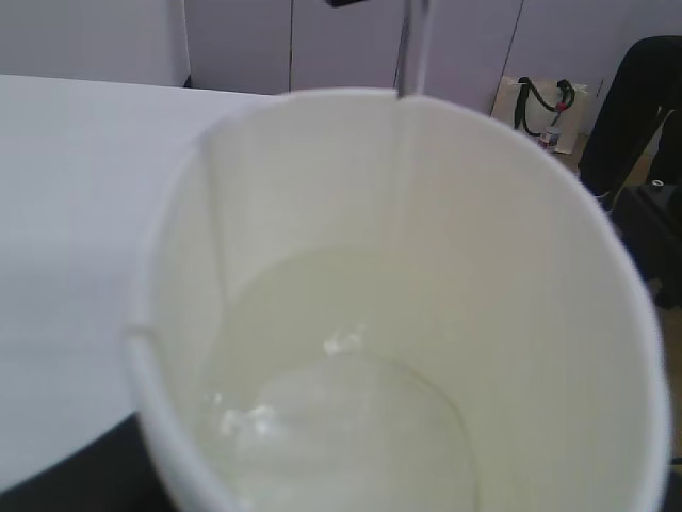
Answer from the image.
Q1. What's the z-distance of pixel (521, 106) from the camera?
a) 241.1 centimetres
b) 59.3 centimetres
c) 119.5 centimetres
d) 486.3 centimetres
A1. a

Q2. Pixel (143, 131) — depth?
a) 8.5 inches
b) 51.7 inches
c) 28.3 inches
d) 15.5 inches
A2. d

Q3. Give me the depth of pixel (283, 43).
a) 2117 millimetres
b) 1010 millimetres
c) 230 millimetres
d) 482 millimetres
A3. a

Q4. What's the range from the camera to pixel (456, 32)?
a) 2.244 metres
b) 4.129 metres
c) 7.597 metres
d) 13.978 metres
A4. a

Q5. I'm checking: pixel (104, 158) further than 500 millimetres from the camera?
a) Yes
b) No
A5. b

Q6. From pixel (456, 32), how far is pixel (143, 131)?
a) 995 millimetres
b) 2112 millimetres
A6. b

